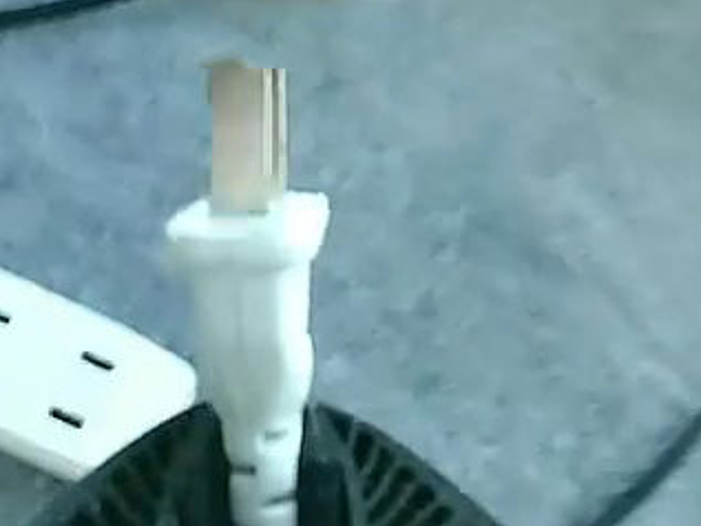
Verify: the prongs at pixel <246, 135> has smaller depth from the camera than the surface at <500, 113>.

Yes.

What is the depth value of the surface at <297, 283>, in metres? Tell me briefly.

From the lens, the surface at <297, 283> is about 0.111 m away.

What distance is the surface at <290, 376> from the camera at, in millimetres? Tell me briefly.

The surface at <290, 376> has a depth from the camera of 116 mm.

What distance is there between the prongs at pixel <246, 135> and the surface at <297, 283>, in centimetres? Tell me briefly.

From the prongs at pixel <246, 135> to the surface at <297, 283> it is 1.7 cm.

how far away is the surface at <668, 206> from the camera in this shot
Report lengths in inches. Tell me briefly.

From the viewpoint of this photo, the surface at <668, 206> is 9.3 in away.

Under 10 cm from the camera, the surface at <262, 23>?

No.

